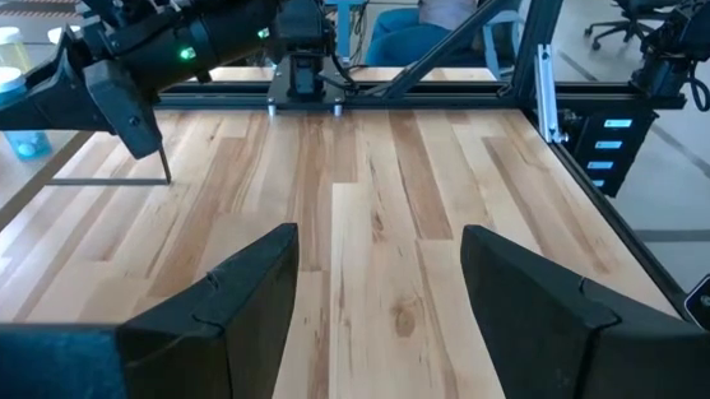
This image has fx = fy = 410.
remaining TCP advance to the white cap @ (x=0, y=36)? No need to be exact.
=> ~10 inches.
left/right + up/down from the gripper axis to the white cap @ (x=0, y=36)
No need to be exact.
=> 12 inches left, then 2 inches up.
